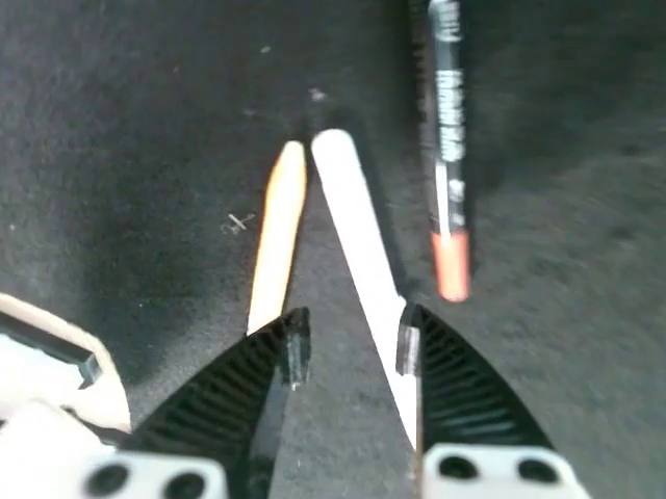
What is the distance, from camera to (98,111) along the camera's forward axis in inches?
5.78

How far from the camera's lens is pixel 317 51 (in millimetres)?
134

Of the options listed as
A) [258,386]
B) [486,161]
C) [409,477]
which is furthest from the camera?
[409,477]

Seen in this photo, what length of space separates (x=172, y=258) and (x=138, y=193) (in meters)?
0.027

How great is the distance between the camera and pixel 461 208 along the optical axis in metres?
0.150

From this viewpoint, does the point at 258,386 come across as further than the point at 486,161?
No

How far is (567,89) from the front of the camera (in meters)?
0.137

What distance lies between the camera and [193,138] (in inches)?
5.91

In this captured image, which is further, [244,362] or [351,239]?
[351,239]

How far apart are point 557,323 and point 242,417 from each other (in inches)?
5.23

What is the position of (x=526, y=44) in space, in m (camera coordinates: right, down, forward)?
(0.054, -0.055, 0.131)

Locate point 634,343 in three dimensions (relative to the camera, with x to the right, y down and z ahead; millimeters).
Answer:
(115, 38, 179)

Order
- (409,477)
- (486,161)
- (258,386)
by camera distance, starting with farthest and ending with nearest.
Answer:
(409,477), (486,161), (258,386)

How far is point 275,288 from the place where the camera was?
17.1cm

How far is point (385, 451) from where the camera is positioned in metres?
0.216

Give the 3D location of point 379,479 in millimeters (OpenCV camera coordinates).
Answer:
(23, 113, 226)

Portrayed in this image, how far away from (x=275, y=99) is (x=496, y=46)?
0.212ft

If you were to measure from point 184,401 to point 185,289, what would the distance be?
93 millimetres

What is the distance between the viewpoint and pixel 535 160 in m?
0.147

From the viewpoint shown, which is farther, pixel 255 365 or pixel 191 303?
pixel 191 303

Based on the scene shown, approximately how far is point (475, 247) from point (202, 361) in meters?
0.119

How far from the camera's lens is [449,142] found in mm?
139

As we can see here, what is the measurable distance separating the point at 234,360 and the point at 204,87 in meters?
0.082
